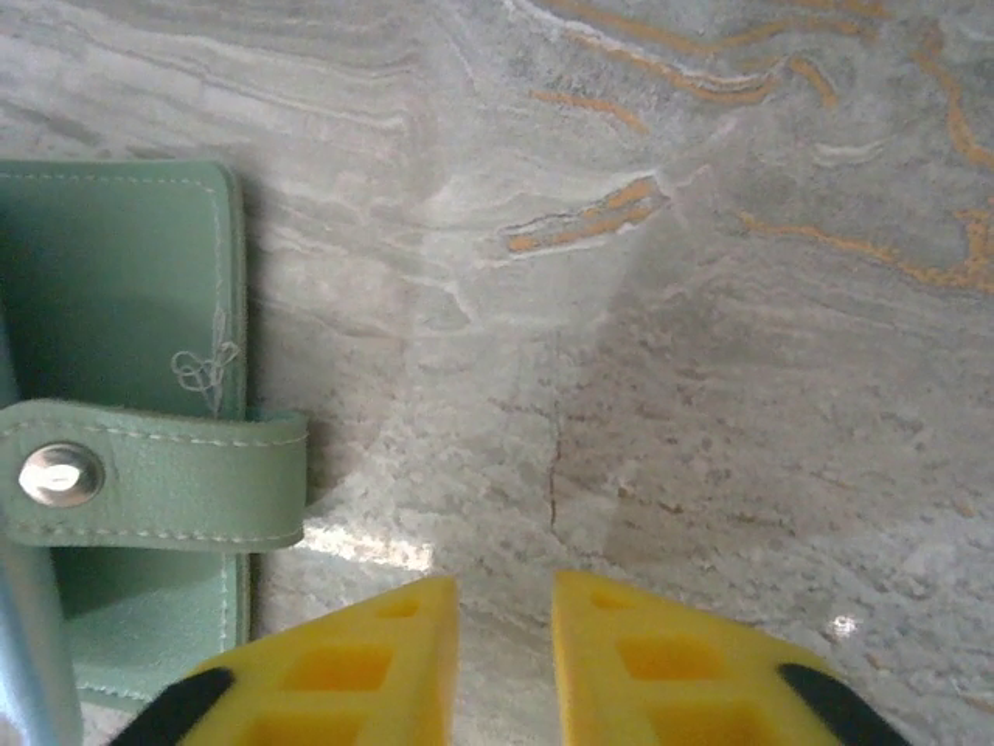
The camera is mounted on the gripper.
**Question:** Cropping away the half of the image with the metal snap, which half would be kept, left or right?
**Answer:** right

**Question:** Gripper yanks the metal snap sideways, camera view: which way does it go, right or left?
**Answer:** right

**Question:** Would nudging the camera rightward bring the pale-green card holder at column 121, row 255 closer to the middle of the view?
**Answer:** no

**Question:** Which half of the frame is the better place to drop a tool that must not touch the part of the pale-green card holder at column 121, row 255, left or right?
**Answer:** right

